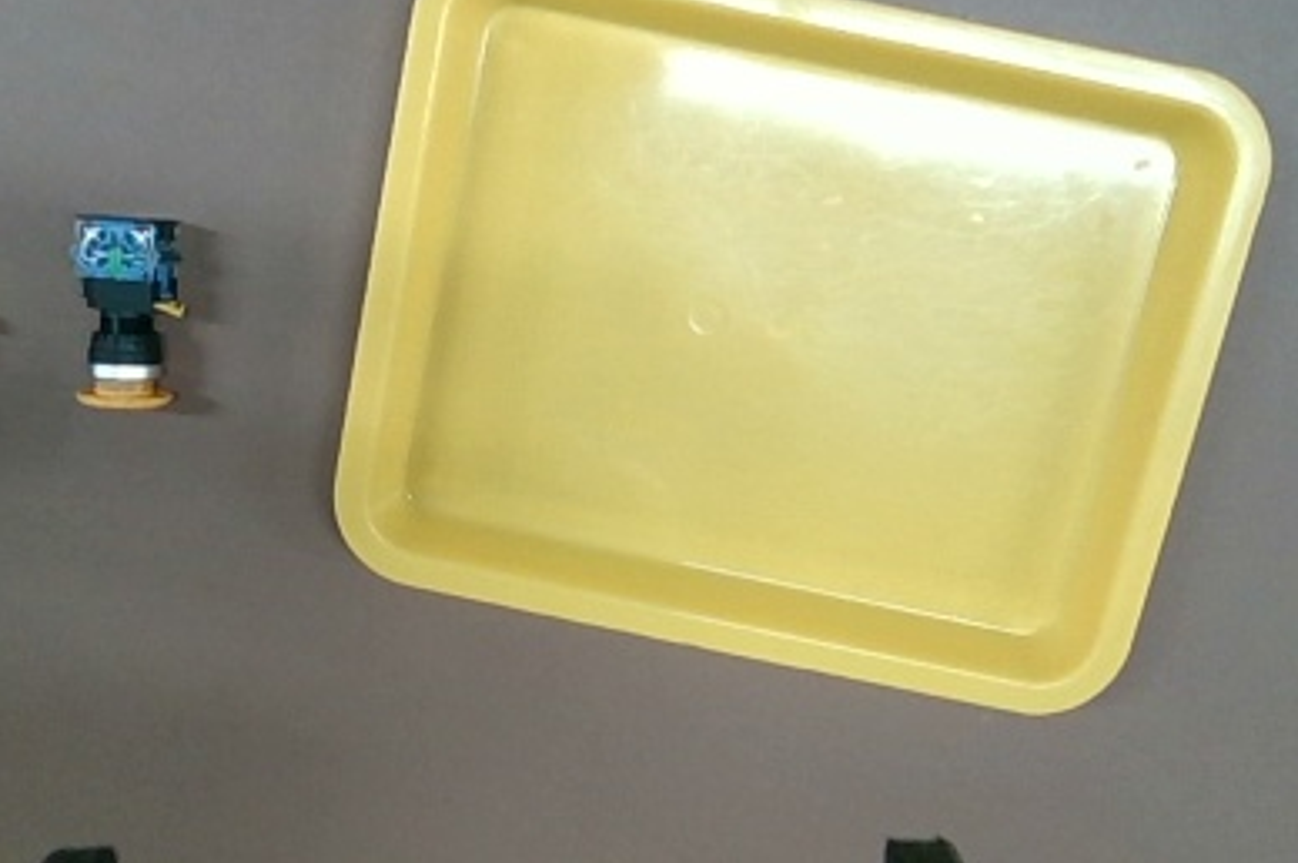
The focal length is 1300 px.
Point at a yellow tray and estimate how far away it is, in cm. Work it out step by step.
Position in the image: (794, 319)
Edges: (375, 241), (1197, 409)
Size in pixels = √((1197 - 375)² + (409 - 241)²) = 839 px
Physical size ≈ 33.0 cm
Depth = focal length · physical size / size in pixels = 1300 · 33.0 / 839 = 51.1 cm
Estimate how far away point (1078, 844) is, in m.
0.57
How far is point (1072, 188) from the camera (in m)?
0.52
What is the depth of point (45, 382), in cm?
56.3
